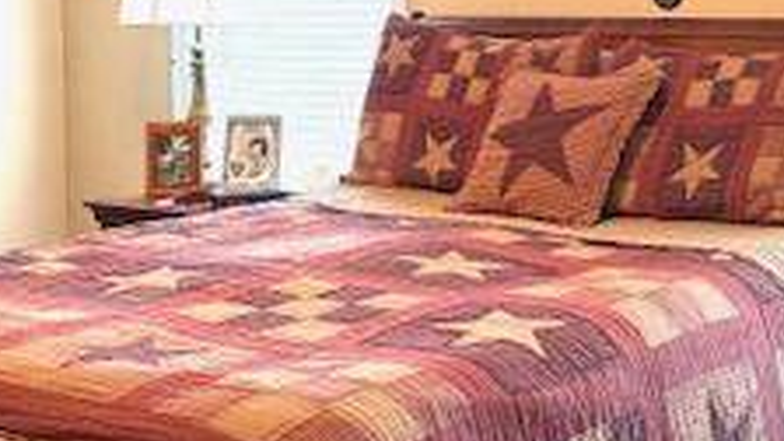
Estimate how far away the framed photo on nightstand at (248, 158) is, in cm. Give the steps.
Edge pixels: (250, 115), (250, 191)
Physical size ≈ 21.5 cm
Size in pixels = 191 - 115 = 76 px
Focal length ≈ 1540 px
Distance = focal length * physical size / size in pixels = 1540 * 21.5 / 76 = 435.7 cm
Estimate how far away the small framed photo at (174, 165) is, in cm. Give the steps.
Edge pixels: (174, 120), (174, 201)
Physical size ≈ 23.1 cm
Size in pixels = 201 - 120 = 81 px
Distance = focal length * physical size / size in pixels = 1540 * 23.1 / 81 = 439.2 cm
